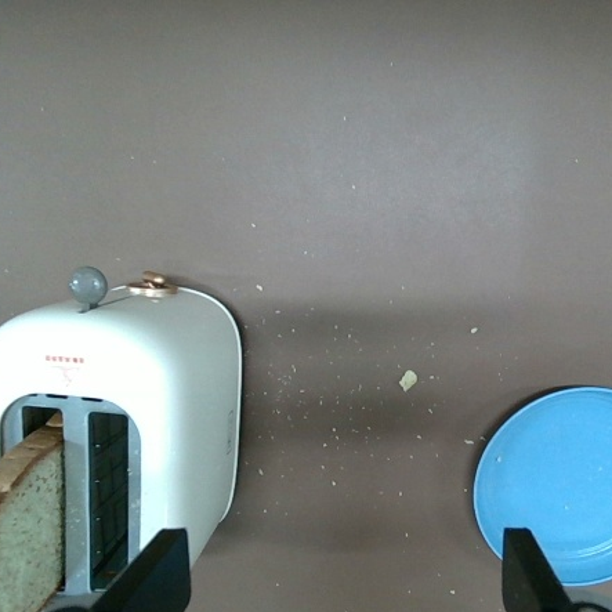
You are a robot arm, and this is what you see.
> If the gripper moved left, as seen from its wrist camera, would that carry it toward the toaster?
yes
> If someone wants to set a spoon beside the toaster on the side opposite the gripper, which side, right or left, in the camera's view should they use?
left
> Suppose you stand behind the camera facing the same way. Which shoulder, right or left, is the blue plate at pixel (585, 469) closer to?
right
